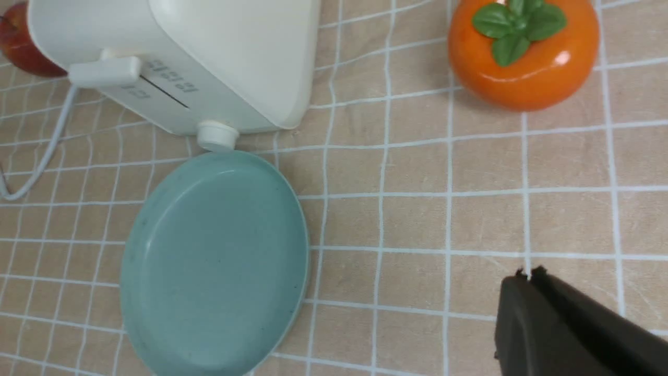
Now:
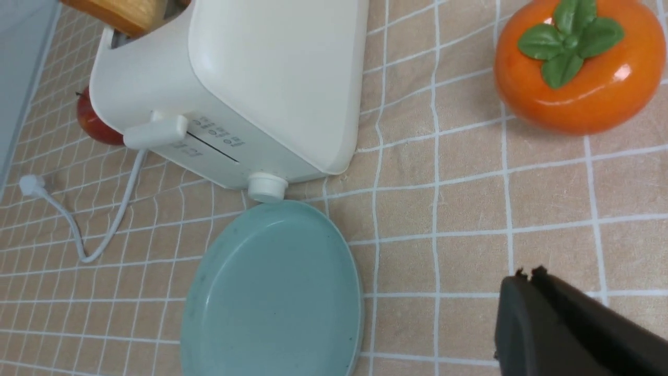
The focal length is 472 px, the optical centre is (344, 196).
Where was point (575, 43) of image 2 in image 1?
[523, 25]
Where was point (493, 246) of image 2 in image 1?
[434, 207]
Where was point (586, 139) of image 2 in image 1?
[524, 115]
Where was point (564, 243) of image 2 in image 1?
[496, 208]
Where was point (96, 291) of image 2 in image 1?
[22, 230]
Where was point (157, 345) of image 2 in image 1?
[93, 288]
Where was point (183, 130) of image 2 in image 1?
[137, 73]
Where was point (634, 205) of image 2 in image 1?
[558, 178]
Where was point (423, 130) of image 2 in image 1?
[376, 92]
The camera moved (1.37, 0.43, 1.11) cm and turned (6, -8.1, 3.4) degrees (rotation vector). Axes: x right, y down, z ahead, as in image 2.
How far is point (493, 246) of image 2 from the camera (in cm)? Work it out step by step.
In image 1: (434, 207)
Lens distortion: small
With the camera's turn undone = (434, 207) rotated by (-6, 8.1, -3.4) degrees = (509, 251)
Parallax in x = 509 - 493 = 16 px
Pixels from centre = 509 - 344 = 165 px
Depth = (focal length * move right - pixels from centre * move ahead) / parallax = (472 * 1.37 - 165 * 1.11) / 16 = (646.64 - 183.15) / 16 = 463.49 / 16 = 29.0 cm
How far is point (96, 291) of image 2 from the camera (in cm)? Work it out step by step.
In image 1: (22, 230)
Lens distortion: small
With the camera's turn undone = (22, 230) rotated by (-6, 8.1, -3.4) degrees = (112, 292)
Parallax in x = 112 - 96 = 16 px
Pixels from centre = 112 - 344 = -232 px
Depth = (focal length * move right - pixels from centre * move ahead) / parallax = (472 * 1.37 - (-232) * 1.11) / 16 = (646.64 - (-257.52)) / 16 = 904.16 / 16 = 56.5 cm
